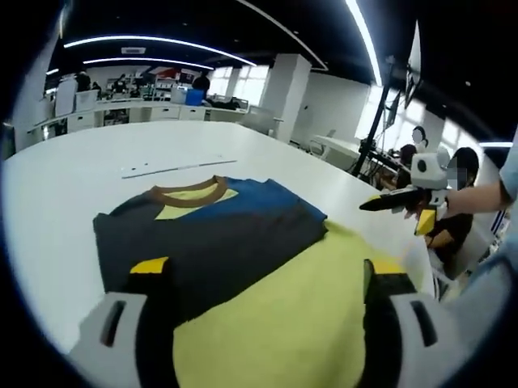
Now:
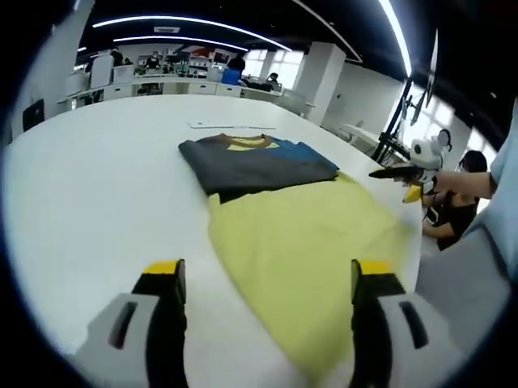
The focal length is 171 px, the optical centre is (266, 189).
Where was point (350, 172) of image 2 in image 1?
[339, 215]
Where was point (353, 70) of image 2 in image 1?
[319, 79]
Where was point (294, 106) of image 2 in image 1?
[261, 123]
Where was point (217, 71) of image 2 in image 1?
[181, 92]
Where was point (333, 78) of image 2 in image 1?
[299, 90]
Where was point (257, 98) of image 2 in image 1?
[221, 119]
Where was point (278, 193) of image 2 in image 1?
[236, 306]
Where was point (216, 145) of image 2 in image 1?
[143, 210]
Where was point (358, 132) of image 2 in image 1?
[329, 143]
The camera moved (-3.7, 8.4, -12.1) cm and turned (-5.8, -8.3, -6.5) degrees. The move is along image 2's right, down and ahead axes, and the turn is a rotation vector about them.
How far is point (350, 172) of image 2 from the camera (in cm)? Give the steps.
Same point in image 1: (339, 215)
Lens distortion: too large to triangulate
Depth ≈ 44.1 cm
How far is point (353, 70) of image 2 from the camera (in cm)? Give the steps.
Same point in image 1: (319, 79)
Lens distortion: too large to triangulate
Depth ≈ 359.0 cm
